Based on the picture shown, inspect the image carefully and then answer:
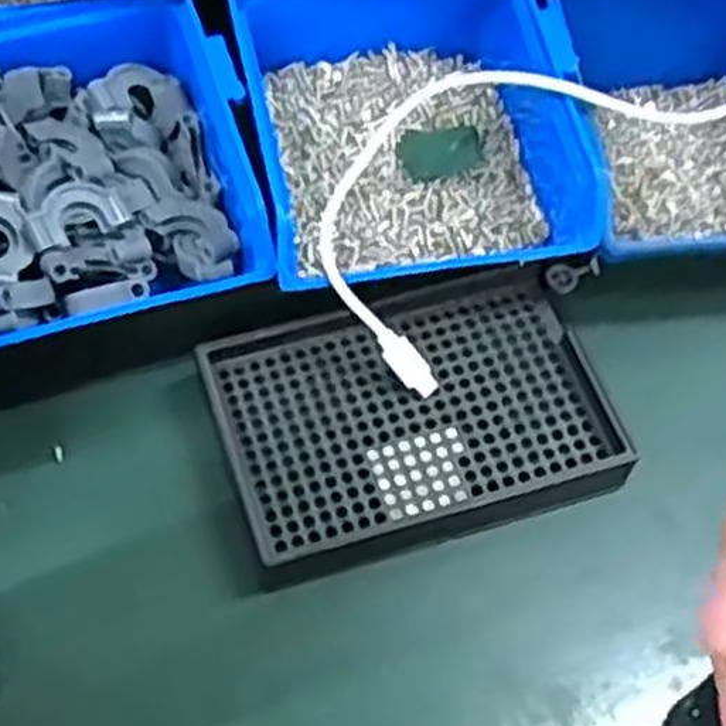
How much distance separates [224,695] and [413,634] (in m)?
0.067

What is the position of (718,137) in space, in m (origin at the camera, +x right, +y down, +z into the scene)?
(0.148, -0.094, 0.455)

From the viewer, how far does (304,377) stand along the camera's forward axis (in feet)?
1.236

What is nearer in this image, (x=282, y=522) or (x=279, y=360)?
(x=282, y=522)

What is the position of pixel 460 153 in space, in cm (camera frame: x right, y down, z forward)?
(3.8, -8.3, 42.1)

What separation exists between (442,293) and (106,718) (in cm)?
19.7

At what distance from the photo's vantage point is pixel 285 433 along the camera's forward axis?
364 mm

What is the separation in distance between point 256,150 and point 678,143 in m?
0.188

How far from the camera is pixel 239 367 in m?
0.376

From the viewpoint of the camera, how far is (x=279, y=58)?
0.434m

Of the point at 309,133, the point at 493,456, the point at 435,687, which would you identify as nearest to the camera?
the point at 435,687

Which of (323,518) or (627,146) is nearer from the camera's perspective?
(323,518)

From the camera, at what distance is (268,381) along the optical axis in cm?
37.4

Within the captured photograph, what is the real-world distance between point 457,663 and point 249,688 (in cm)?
6.9

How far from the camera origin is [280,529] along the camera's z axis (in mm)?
344

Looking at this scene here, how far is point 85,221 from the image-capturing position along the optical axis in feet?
1.282

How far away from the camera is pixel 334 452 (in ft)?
1.187

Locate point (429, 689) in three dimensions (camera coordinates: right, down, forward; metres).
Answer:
(0.022, 0.107, 0.332)

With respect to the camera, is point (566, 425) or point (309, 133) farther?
point (309, 133)

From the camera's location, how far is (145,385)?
380 millimetres

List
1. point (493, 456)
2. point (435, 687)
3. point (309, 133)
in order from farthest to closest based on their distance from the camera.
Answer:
point (309, 133) > point (493, 456) > point (435, 687)

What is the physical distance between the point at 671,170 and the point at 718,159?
0.025 metres

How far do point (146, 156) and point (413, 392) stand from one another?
14.1 centimetres
